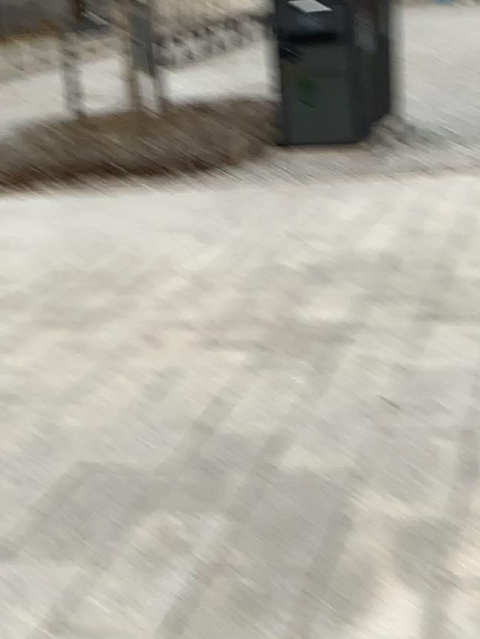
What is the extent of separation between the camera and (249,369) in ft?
14.8

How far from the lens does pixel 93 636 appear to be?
9.08ft

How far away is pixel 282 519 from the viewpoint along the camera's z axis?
10.8 ft

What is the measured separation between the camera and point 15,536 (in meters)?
3.35

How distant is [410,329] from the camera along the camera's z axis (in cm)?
464

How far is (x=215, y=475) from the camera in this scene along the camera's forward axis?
3.64 m
